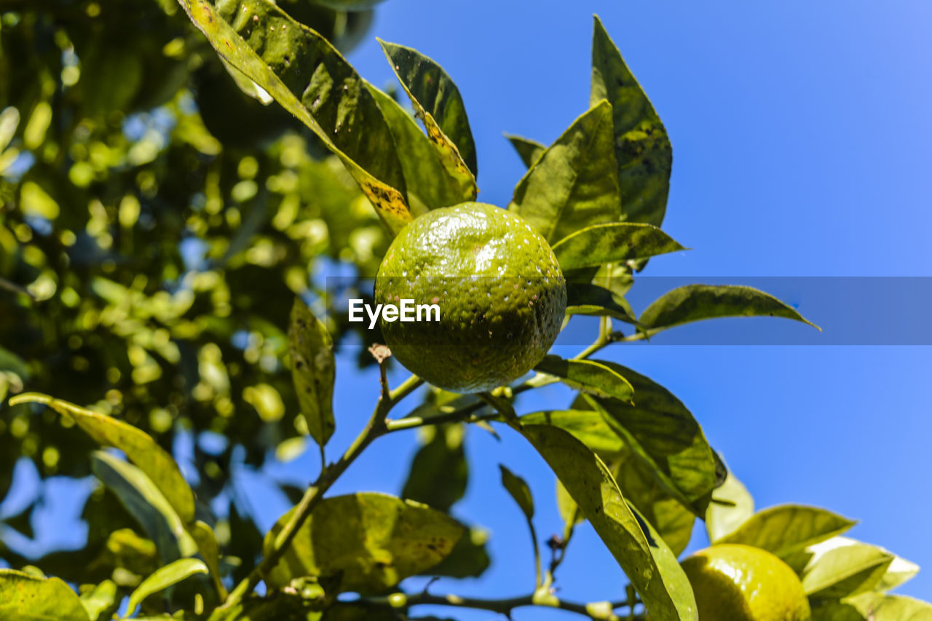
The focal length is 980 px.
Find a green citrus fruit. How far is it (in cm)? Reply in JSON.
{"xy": [472, 295], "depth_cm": 30.7}
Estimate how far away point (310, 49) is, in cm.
31.8
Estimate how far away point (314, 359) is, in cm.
39.9
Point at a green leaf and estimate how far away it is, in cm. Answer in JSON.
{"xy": [633, 132], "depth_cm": 38.8}
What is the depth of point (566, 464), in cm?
33.1
